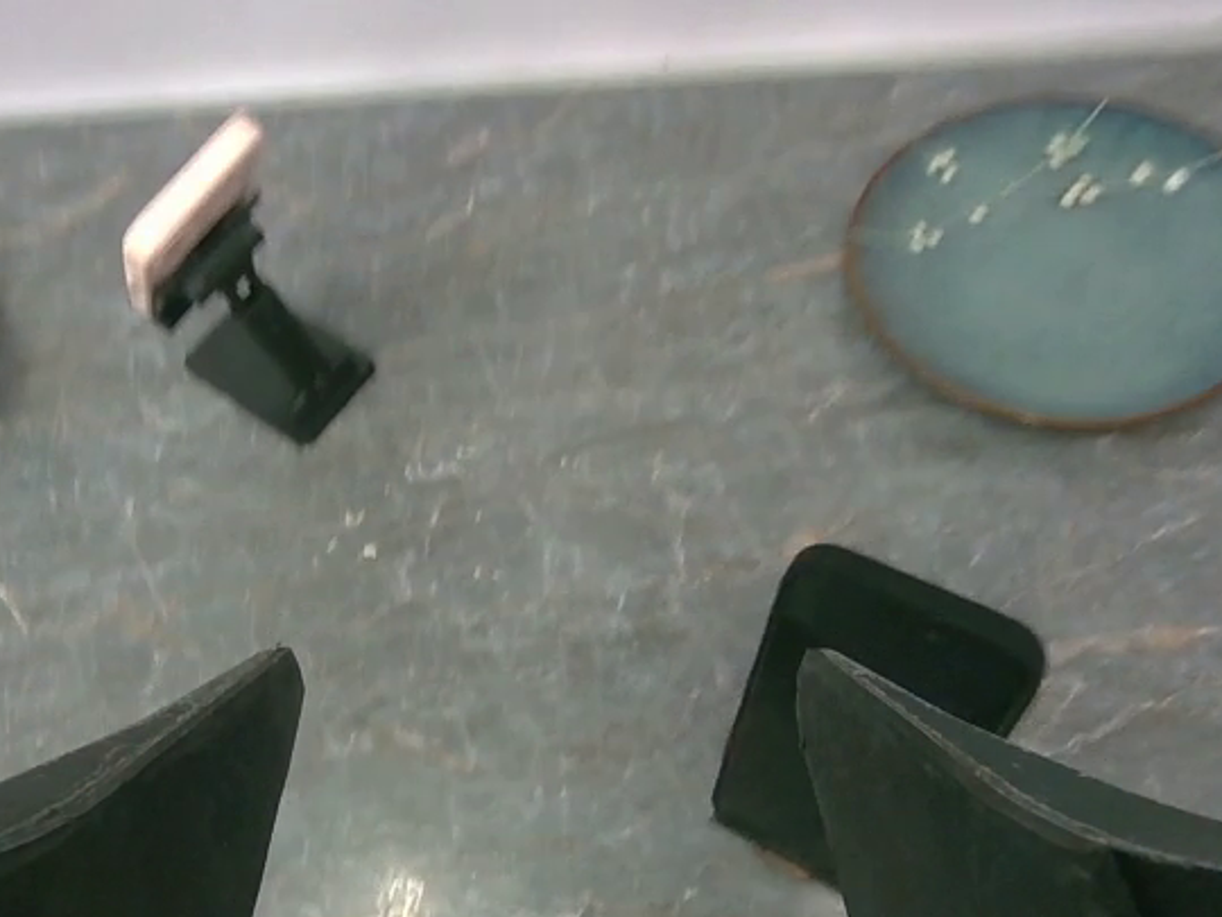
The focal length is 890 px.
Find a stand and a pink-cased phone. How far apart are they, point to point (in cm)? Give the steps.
Stand: at (293, 374), depth ≈ 49.7 cm
Pink-cased phone: at (211, 182), depth ≈ 34.5 cm
Offset across the image ≈ 4.8 cm
Depth offset = 49.7 - 34.5 = 15.2 cm
Total distance = √(offset across the image² + depth offset²) = √(4.8² + 15.2²) = 15.9 cm
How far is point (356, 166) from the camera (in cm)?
60.7
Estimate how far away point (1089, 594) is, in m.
0.411
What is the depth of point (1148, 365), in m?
0.434
